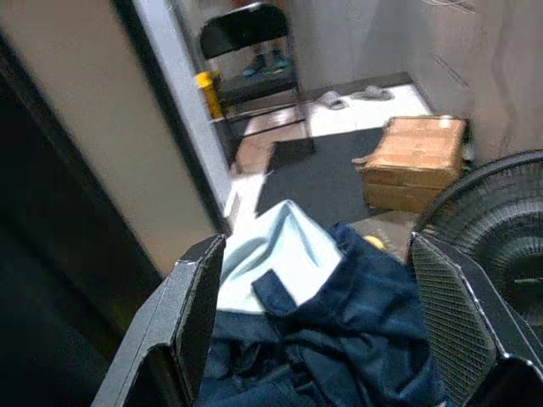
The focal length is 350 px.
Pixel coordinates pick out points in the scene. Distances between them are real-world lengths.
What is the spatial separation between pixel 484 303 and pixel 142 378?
72 millimetres

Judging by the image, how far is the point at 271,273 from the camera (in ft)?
0.99

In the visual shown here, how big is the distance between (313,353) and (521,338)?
22.8cm

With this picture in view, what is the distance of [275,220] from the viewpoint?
0.33 meters

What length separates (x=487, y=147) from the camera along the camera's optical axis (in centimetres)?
112.3

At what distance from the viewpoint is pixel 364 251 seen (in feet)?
1.02

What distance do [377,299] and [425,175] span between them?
95.0cm

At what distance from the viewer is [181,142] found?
3.573 feet

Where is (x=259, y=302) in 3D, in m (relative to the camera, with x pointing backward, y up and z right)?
(-0.305, -0.085, -0.015)

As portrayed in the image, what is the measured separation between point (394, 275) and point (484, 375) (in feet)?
0.80

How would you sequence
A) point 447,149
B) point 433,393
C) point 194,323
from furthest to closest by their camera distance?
point 447,149 → point 433,393 → point 194,323

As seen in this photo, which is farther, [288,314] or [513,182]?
[513,182]

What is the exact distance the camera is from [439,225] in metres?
0.47

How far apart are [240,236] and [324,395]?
0.15 metres

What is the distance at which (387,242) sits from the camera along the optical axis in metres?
1.14

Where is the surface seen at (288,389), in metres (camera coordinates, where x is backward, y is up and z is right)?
(-0.288, -0.153, 0.011)

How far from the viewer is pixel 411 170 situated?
1.12 metres

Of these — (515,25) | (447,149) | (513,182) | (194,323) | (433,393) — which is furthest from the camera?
(447,149)

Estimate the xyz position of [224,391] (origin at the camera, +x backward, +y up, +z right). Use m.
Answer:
(-0.305, -0.164, -0.046)

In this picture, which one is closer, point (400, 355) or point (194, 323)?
point (194, 323)

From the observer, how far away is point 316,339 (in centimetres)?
26.6

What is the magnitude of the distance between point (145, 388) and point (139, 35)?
1.04 metres
